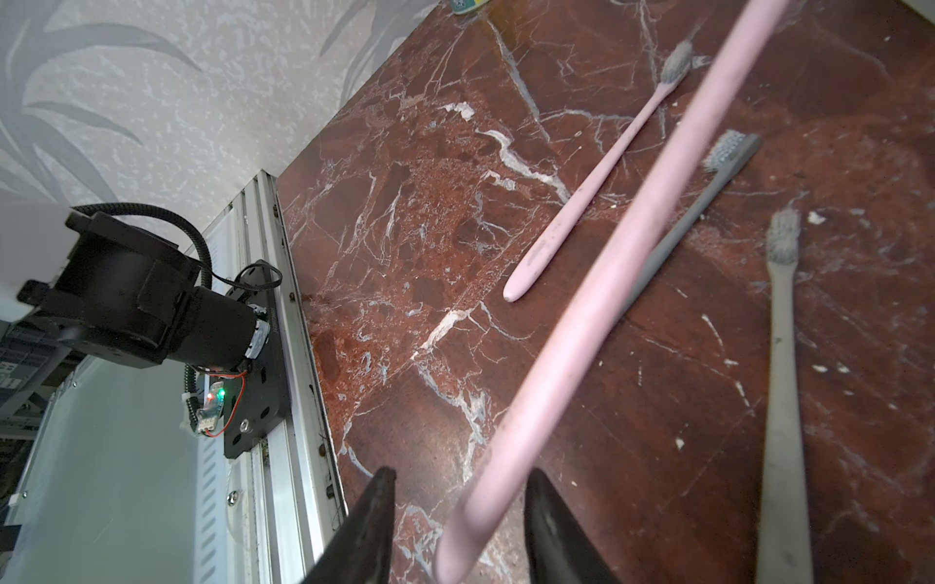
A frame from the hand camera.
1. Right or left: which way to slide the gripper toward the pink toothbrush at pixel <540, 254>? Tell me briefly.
From what I can see, right.
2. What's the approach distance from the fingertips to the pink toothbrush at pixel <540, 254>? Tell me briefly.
Looks like 131 millimetres.
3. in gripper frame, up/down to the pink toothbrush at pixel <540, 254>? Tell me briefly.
Looks like 17 millimetres up.
